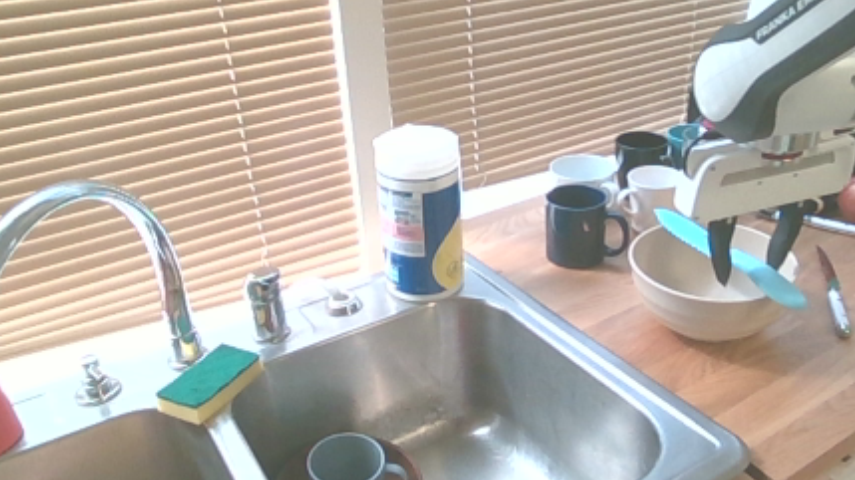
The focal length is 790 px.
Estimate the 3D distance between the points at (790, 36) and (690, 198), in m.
0.249
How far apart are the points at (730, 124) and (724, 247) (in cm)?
23.6
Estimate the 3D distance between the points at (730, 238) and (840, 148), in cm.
14.3
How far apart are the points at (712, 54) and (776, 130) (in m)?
0.081
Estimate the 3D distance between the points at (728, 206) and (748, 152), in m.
0.060
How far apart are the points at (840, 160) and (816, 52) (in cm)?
32.3
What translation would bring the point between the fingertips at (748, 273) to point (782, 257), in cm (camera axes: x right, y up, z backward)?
3.5, 1.9, 0.8
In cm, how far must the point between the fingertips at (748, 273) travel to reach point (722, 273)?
4.8
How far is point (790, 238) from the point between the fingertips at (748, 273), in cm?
6.0
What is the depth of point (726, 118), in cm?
64.9
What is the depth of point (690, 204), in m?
0.794
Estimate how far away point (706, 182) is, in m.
0.786
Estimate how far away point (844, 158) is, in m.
0.828
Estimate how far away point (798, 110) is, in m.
0.639
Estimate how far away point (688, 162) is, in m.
0.787
